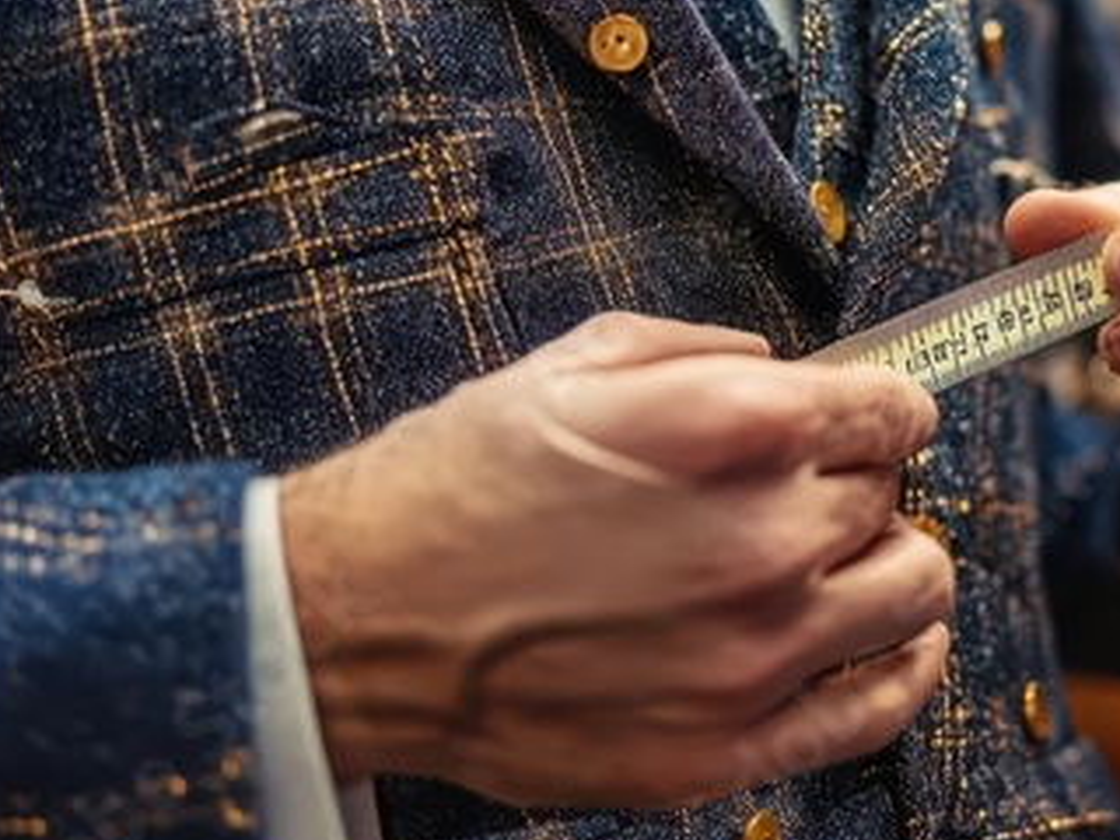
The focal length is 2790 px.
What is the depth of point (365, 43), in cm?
52.2
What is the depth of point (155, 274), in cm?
51.3
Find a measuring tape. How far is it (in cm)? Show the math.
Location: (988, 320)
Edge pixels: (810, 358), (1100, 281)
Size in pixels = sqrt((1100 - 810)^2 + (358 - 281)^2) = 300 px
Physical size: about 5.7 cm
Depth = focal length * physical size / size in pixels = 2790 * 5.7 / 300 = 53.0 cm
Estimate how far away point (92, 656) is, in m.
0.461
